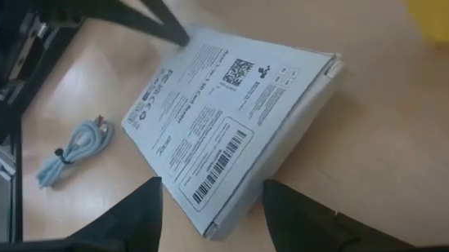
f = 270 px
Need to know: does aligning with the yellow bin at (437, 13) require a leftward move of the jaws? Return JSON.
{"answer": false}
